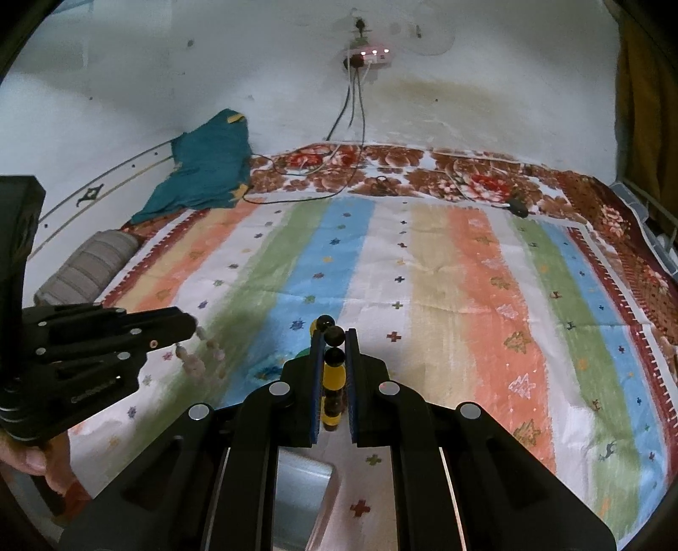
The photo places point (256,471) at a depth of 0.045 m.
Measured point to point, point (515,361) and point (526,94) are 0.952 m apart.
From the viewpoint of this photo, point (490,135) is 0.747 m away.
